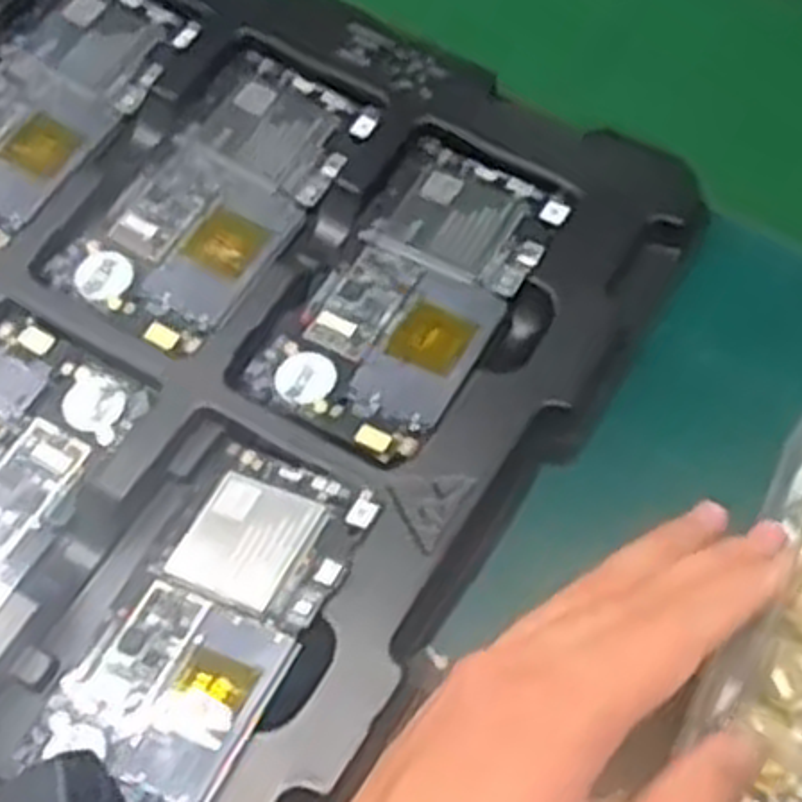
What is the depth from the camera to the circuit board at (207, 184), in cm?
48.1
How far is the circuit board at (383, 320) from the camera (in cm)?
46.0
